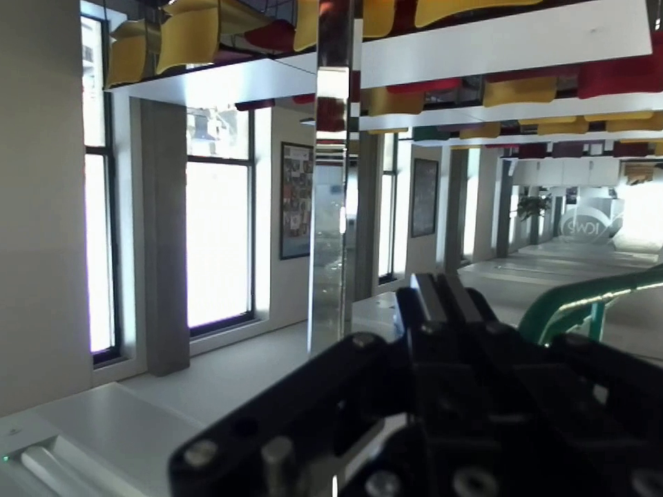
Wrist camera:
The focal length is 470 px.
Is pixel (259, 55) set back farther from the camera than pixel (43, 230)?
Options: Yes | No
No
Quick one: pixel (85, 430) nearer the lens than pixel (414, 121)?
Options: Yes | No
Yes
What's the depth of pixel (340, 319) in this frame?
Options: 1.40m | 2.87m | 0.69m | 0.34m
0.34m
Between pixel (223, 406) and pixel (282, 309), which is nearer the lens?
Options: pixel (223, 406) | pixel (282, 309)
pixel (223, 406)
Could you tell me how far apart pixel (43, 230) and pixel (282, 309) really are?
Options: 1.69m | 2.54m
2.54m
